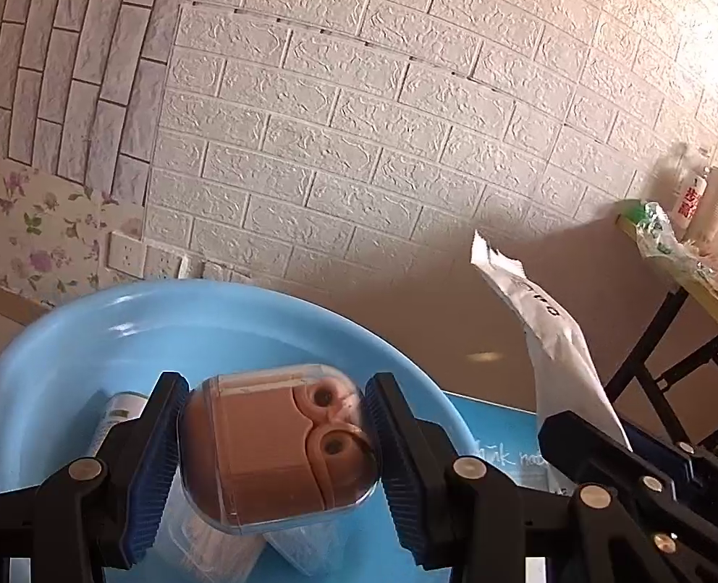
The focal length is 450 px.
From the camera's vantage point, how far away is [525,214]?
78.8 centimetres

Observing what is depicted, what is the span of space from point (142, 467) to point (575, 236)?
2.901ft

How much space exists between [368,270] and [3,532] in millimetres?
803

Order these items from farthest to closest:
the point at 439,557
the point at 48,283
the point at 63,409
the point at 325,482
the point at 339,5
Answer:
the point at 48,283 → the point at 339,5 → the point at 63,409 → the point at 325,482 → the point at 439,557

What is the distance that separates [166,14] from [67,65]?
23.2cm

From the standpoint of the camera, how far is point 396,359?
0.943 ft

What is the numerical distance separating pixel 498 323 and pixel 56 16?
1.08 meters

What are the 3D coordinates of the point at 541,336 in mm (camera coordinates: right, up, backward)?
(64, -16, -146)

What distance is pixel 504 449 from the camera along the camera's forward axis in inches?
15.58

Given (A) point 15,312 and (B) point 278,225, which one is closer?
(B) point 278,225

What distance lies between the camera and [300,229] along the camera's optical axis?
807 millimetres

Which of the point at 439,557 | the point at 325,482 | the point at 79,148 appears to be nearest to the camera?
the point at 439,557

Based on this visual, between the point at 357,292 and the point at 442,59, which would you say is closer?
the point at 442,59

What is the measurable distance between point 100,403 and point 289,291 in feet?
2.11

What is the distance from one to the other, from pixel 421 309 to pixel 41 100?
885mm

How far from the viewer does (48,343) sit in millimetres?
191

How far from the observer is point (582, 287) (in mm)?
860

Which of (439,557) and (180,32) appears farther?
(180,32)

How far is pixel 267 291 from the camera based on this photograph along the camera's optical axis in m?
0.30

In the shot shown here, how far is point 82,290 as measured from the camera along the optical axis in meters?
0.88

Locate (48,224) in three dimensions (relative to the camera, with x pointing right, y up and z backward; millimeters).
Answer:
(-677, 144, -799)

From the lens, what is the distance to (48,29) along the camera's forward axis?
58.8 cm

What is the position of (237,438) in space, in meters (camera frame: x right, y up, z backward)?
(-0.026, -0.033, -0.092)
